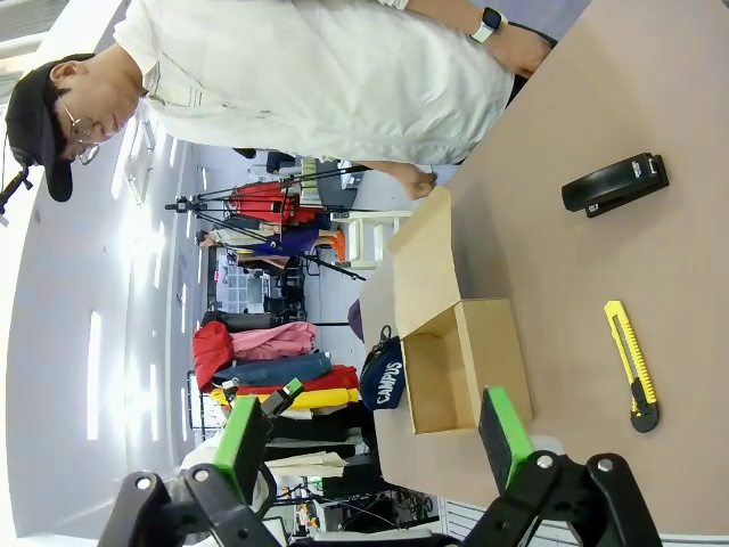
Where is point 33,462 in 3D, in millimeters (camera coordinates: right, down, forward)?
(-2000, 1091, 1718)

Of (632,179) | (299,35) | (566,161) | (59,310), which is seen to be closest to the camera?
(632,179)

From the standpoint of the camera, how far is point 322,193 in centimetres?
405.5

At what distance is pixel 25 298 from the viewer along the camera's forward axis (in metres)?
1.925

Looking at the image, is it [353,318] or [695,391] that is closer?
[695,391]

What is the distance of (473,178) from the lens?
2.190 feet

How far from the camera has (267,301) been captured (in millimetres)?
6434

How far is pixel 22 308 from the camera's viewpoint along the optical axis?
6.170 ft

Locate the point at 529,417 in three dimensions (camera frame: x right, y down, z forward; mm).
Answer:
(230, 191, 524)

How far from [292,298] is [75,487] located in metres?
4.712

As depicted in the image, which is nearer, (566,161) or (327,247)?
(566,161)

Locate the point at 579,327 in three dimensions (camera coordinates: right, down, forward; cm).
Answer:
(25.7, 5.6, 44.7)

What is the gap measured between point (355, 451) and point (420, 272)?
1.758 meters

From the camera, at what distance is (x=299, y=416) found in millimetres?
2020

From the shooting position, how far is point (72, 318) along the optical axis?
2.659 meters

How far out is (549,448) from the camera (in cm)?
48.2

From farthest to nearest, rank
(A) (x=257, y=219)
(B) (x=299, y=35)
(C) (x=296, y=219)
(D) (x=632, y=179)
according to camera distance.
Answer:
1. (C) (x=296, y=219)
2. (A) (x=257, y=219)
3. (B) (x=299, y=35)
4. (D) (x=632, y=179)

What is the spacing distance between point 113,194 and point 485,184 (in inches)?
165.34

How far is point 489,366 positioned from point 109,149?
4238mm

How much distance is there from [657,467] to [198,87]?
783 mm

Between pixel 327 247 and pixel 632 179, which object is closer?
pixel 632 179

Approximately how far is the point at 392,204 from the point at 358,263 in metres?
0.621

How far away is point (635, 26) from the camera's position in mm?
313
